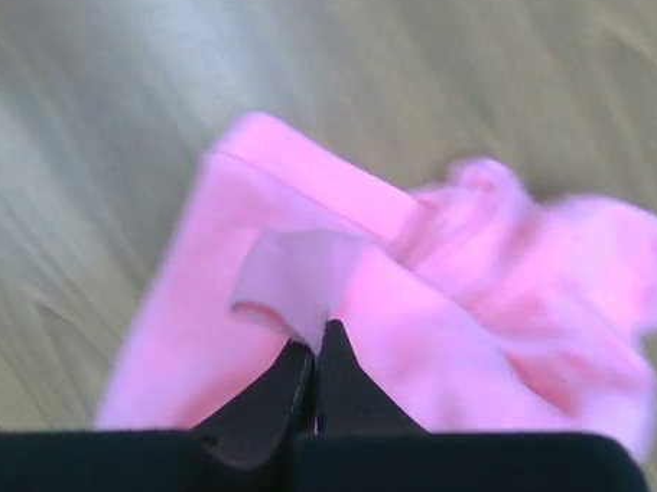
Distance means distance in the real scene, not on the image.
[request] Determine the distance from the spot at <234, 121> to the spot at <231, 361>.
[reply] 101 mm.
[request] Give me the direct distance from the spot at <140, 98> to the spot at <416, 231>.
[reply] 129 mm.
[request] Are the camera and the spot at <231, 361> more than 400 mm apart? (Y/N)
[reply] N.
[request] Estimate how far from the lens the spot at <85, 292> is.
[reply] 244 mm.
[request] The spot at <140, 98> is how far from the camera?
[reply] 241 mm.
